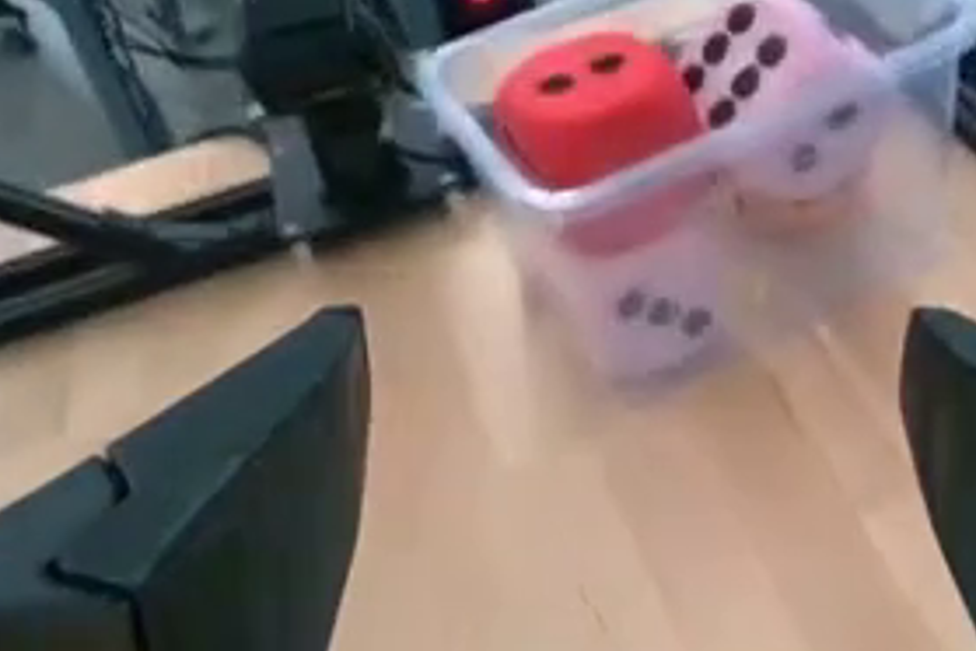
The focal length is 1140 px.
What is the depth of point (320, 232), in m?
0.746
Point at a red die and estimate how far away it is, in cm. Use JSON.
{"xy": [592, 103], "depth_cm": 52.1}
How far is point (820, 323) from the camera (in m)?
0.605
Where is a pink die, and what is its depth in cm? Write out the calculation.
Position in the image: (778, 71)
Edges: (718, 128), (869, 53)
Apparent size = sqrt((869 - 718)**2 + (128 - 53)**2) = 169 px
True size ~ 7.8 cm
Depth = focal length * true size / apparent size = 1140 * 7.8 / 169 = 52.6 cm
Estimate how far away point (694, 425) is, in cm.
56.6
